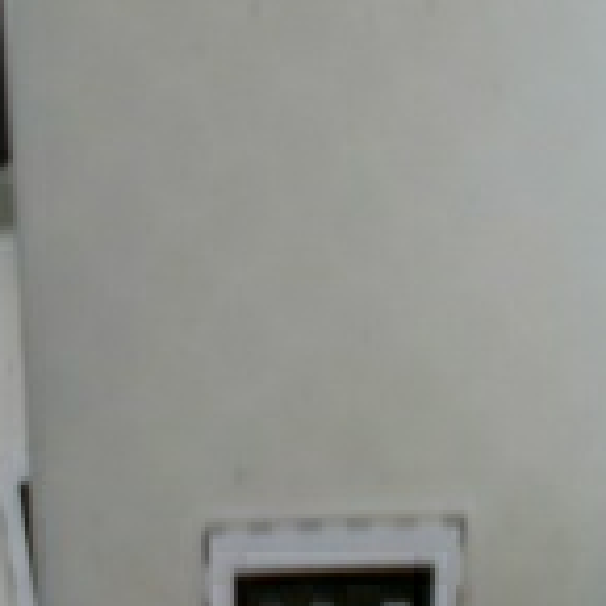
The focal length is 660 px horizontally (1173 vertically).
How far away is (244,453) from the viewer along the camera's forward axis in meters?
0.065

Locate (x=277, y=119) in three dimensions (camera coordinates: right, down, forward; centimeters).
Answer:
(-0.2, -1.0, 6.1)

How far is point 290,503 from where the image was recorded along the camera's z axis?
65mm

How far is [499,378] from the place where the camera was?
0.065 m

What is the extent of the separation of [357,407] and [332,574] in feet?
0.033

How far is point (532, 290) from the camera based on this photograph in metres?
0.064

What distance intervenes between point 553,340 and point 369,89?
2.3cm

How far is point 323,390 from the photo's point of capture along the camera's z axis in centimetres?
6.4

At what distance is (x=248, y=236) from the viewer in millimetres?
62

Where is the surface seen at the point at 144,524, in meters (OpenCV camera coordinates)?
(-0.016, 0.012, 0.065)

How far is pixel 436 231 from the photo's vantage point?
0.207 ft

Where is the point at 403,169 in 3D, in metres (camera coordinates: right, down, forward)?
(0.009, -0.007, 0.062)

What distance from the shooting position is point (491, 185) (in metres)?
0.063

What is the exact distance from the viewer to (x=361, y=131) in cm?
6.2

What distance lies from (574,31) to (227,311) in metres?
0.035

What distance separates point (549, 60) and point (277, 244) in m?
0.027

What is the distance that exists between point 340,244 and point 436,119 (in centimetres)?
1.1
